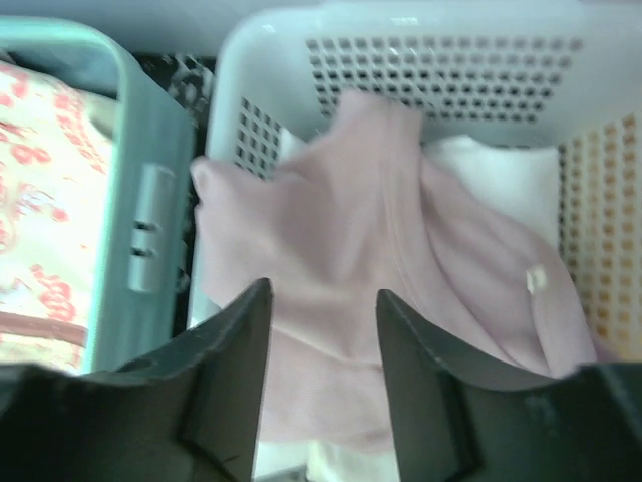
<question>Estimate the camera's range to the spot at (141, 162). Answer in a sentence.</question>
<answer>The depth is 0.250 metres.</answer>
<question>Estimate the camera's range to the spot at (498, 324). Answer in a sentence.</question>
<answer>The depth is 0.245 metres.</answer>
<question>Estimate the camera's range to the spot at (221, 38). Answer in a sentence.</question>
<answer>The depth is 0.312 metres.</answer>
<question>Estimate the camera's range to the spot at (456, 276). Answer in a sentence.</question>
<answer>The depth is 0.259 metres.</answer>
